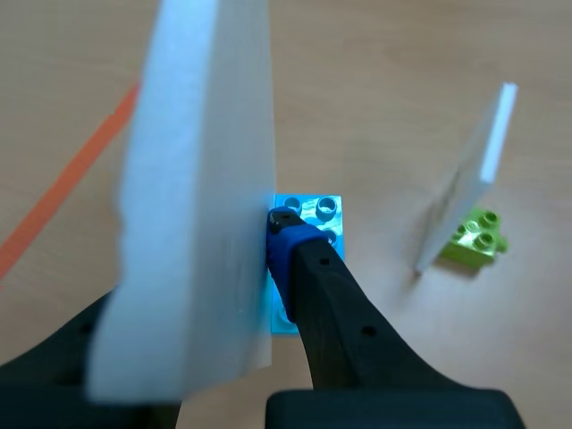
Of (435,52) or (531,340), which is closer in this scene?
(531,340)

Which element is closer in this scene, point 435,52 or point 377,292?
point 377,292

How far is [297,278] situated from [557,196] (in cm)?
24.1

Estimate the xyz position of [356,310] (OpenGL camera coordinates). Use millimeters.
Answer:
(14, -21, -74)

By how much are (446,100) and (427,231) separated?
142mm

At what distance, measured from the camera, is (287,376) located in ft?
0.66

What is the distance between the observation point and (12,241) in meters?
0.26

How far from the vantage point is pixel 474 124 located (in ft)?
0.95

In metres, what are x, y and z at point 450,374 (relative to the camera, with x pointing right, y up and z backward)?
(0.088, -0.089, -0.191)

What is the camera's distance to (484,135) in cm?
16.0

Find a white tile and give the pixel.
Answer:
[465,178]

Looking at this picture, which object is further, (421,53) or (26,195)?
(421,53)

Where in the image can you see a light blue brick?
[309, 214]

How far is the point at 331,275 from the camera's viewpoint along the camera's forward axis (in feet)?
0.28

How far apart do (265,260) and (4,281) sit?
224 millimetres

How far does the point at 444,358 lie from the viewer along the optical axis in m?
0.20

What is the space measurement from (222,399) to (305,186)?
15.2 cm

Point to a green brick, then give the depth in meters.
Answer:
(477, 234), 0.210 meters

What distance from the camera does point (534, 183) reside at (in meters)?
0.26

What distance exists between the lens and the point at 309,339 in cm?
9.4
